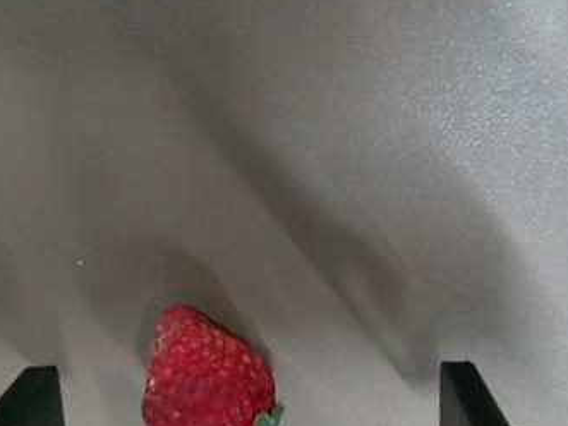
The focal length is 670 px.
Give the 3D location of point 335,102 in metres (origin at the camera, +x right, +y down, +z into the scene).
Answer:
(0.011, -0.023, 0.137)

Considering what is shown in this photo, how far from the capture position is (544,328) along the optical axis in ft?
0.49

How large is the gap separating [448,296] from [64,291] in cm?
8.8

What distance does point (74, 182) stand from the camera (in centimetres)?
14.7

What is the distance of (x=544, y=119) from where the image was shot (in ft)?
0.44

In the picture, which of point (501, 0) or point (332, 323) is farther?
point (332, 323)

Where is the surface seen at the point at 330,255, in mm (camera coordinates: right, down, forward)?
(10, 9, 148)

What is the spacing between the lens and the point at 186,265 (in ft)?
0.50

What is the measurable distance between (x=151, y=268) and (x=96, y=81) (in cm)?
4.3

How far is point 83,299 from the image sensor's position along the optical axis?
156 mm

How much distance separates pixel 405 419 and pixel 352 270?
40 millimetres

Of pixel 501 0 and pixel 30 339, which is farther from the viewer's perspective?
pixel 30 339

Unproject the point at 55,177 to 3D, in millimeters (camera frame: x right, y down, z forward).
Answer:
(-50, -8, 147)

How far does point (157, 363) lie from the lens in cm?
13.9

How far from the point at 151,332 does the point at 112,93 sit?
0.06 m

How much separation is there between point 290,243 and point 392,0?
5.6 centimetres

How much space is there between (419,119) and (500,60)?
20 millimetres

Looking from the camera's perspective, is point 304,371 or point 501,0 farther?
point 304,371

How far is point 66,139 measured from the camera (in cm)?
14.4

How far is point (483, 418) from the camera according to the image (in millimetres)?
129

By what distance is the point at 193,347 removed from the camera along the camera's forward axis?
0.447 ft
